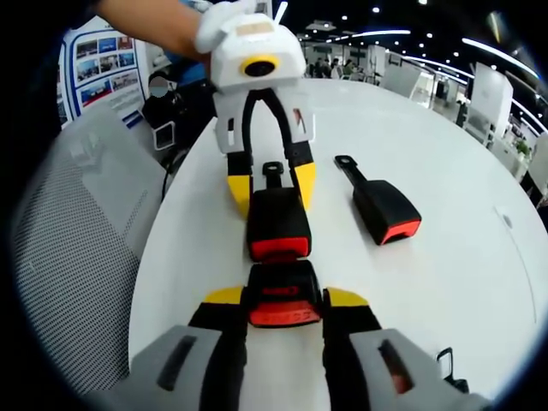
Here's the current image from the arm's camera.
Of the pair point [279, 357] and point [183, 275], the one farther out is point [183, 275].
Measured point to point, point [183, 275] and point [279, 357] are eleven centimetres apart.
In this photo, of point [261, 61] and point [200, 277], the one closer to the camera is point [261, 61].
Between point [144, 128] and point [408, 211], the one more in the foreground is point [408, 211].
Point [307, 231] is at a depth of fourteen centimetres.
